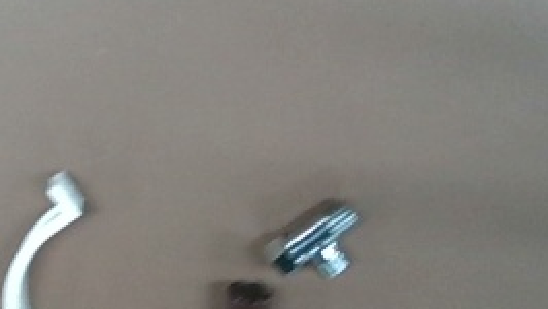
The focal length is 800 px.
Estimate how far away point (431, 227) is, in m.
0.516
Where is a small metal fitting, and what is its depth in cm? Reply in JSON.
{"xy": [310, 242], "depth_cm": 50.1}
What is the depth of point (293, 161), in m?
0.509
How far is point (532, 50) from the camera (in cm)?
48.0
